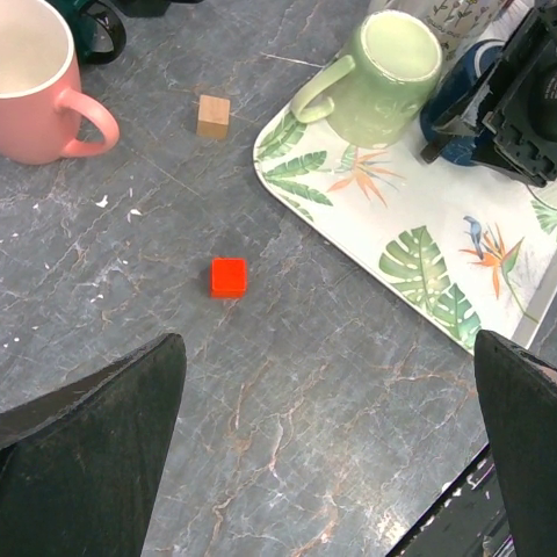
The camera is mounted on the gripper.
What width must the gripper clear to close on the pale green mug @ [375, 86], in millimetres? I'd say 114 mm.
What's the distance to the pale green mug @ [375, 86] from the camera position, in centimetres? Around 40.3 cm.
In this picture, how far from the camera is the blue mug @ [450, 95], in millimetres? Estimated at 451 mm.
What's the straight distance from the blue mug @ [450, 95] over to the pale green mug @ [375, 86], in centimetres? Around 8.8 cm, point to point.
